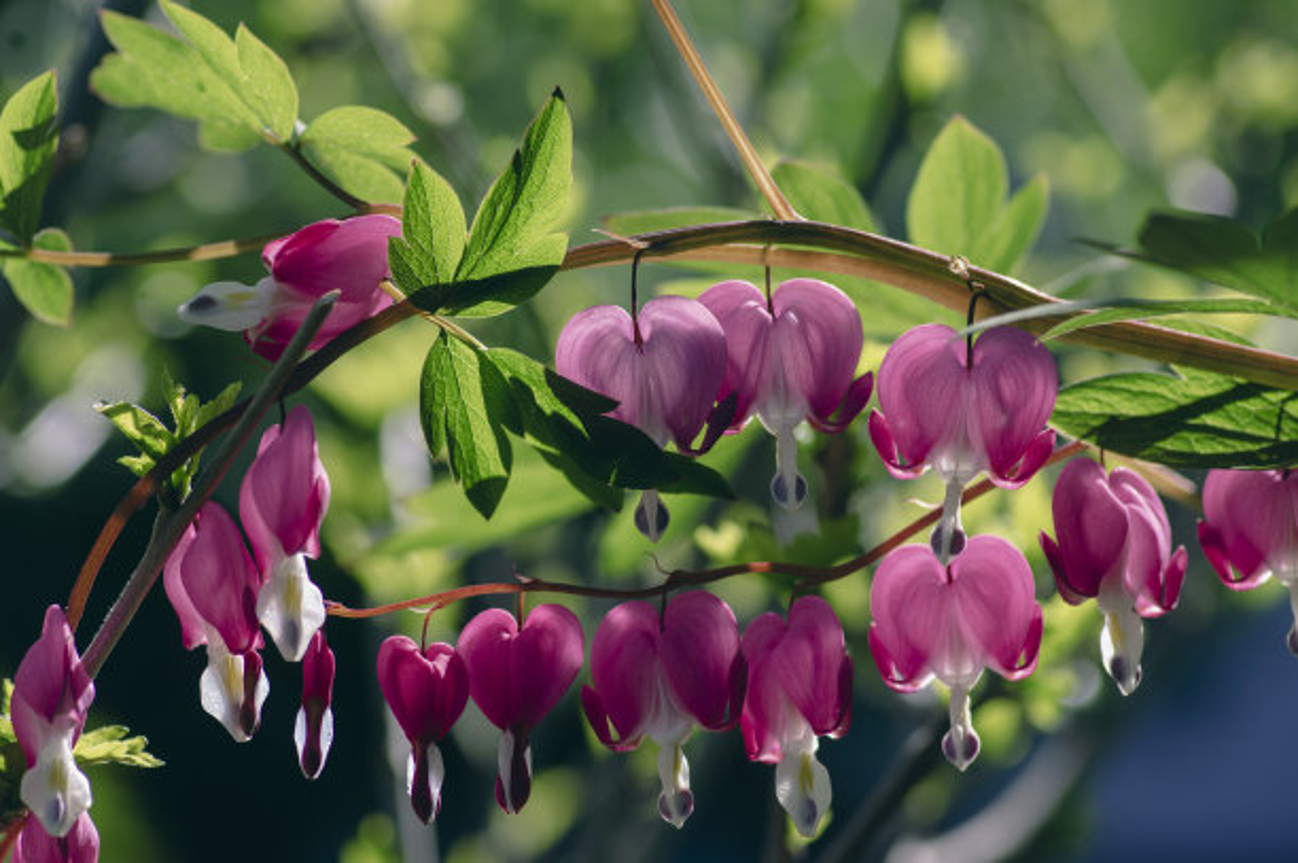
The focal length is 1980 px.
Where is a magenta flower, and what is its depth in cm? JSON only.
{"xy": [287, 531], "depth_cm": 24.7}
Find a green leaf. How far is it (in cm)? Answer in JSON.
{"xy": [520, 221], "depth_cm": 24.4}
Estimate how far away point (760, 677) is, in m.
0.268
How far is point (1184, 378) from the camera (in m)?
0.248
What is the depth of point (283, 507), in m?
0.248
